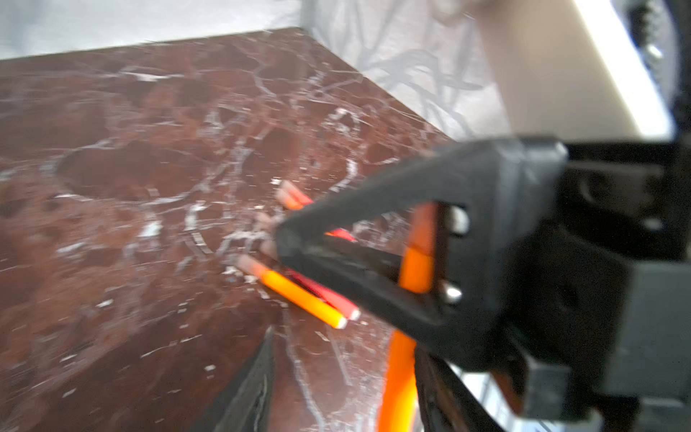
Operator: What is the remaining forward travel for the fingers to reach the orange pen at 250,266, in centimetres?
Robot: 15.9cm.
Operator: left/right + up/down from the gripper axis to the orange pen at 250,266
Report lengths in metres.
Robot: 0.102m left, 0.082m down.
